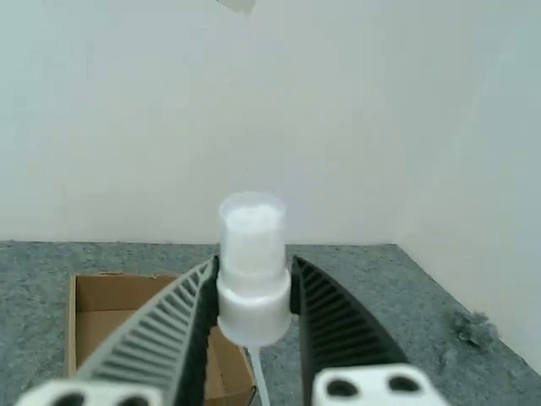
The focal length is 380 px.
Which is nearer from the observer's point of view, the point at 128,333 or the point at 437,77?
the point at 128,333

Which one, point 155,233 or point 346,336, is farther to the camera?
point 155,233

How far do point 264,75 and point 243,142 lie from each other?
0.107 m

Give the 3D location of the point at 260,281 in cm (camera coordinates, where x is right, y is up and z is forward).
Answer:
(-0.1, -2.4, 11.3)

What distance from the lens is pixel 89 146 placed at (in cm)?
49.7

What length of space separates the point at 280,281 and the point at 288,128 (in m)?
0.479

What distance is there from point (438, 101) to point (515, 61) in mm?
123

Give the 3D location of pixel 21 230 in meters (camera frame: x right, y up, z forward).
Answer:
(-0.341, -0.041, 0.542)

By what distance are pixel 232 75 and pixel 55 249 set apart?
32.3 cm

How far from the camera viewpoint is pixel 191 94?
0.483 meters

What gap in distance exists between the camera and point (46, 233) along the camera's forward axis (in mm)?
561

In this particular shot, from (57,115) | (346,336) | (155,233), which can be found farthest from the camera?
(155,233)

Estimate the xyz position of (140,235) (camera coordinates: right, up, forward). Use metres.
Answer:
(-0.200, -0.056, 0.623)

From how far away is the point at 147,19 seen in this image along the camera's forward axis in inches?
16.18

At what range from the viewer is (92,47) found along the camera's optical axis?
0.408m

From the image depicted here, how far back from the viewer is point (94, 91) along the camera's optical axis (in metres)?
0.442

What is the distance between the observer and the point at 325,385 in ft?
0.231

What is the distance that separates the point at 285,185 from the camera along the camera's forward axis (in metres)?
0.670

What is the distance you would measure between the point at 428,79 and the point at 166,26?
43.3 cm

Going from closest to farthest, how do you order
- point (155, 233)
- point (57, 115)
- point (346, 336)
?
1. point (346, 336)
2. point (57, 115)
3. point (155, 233)

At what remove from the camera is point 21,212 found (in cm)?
52.9

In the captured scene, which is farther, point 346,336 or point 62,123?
point 62,123

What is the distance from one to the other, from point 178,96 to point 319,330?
17.26 inches
